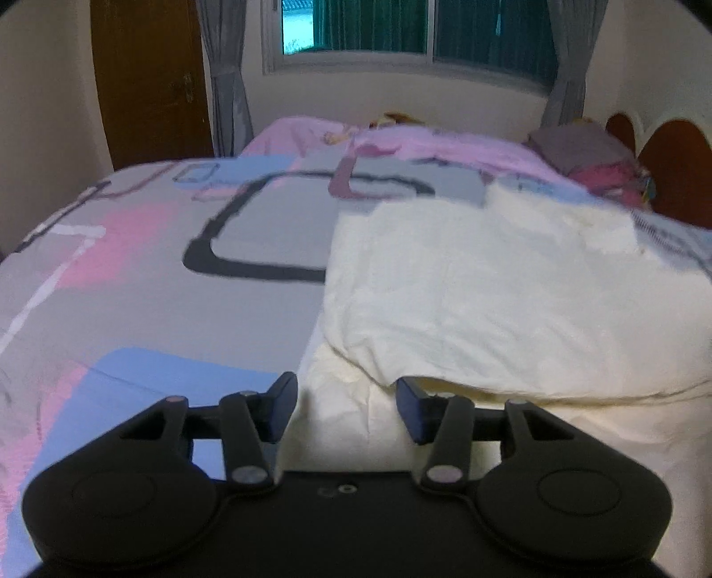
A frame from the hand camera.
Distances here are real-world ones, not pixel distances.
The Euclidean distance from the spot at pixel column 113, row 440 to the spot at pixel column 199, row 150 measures 195.9 cm.
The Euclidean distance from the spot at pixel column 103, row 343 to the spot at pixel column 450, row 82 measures 181.2 cm.
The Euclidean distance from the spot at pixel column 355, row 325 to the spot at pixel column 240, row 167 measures 40.0 cm.
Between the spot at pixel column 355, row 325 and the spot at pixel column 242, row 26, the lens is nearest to the spot at pixel column 355, row 325.
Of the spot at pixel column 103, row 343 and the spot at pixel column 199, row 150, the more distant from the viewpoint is the spot at pixel column 199, row 150.
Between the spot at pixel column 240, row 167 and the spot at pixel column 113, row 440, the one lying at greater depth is the spot at pixel column 240, row 167.
